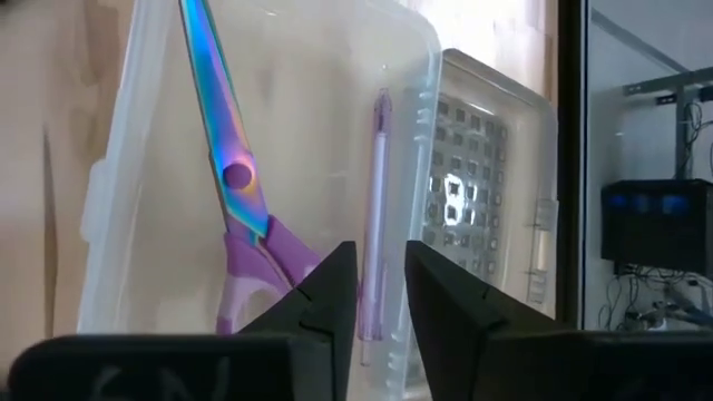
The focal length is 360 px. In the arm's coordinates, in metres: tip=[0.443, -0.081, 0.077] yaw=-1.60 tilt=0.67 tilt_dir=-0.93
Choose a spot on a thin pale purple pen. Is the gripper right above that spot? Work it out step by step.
Thin pale purple pen: at (377, 212)
Spot straight below the gripper: (304, 246)
Gap right in the image ~ 0.045 m
Gap up in the image ~ 0.015 m
Image right, in the arm's axes = (cos(yaw), sin(yaw)) = (cos(-1.60), sin(-1.60)) = (-0.029, -1.000)
Image up, in the arm's axes = (-sin(yaw), cos(yaw)) = (1.000, -0.029)
Move = gap right * image right + gap up * image up = 0.045 * (-0.029, -1.000) + 0.015 * (1.000, -0.029) = (0.014, -0.045) m
Target = tip + move = (0.443, -0.081) + (0.014, -0.045) = (0.457, -0.126) m
Length of the move = sqrt(0.014**2 + (-0.045)**2) = 0.047 m
Lined up (within 0.02 m)? 0.047 >= 0.02, so no
